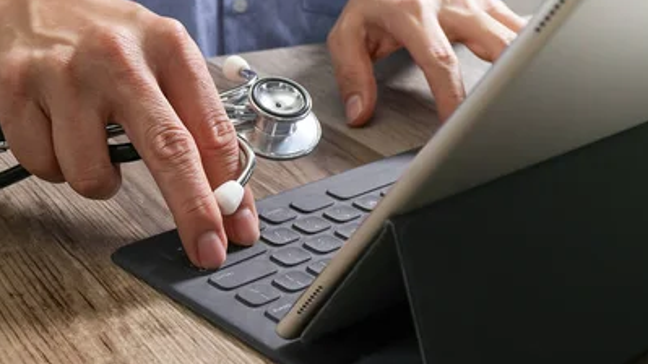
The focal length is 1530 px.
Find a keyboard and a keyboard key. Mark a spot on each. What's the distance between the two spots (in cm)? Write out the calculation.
Keyboard: pixel (275, 265), depth ~ 89.6 cm
Keyboard key: pixel (242, 275), depth ~ 88.6 cm
Gap across the image ~ 1.9 cm
Depth gap = 89.6 - 88.6 = 1.0 cm
Total distance = sqrt(gap across the image**2 + depth gap**2) = sqrt(1.9**2 + 1.0**2) = 2.1 cm
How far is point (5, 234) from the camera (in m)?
0.938
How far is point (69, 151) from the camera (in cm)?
93.4
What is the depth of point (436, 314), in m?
0.727
